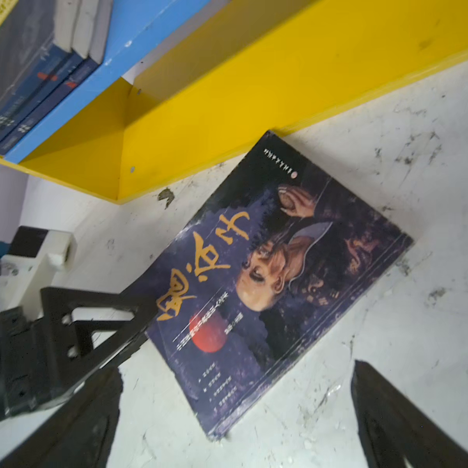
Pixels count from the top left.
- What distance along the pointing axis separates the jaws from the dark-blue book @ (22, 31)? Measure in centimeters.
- 17 cm more.
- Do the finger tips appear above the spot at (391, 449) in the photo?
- Yes.
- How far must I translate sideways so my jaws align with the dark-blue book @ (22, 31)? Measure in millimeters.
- I'd say 152 mm left.
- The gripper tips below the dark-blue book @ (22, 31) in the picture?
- Yes.
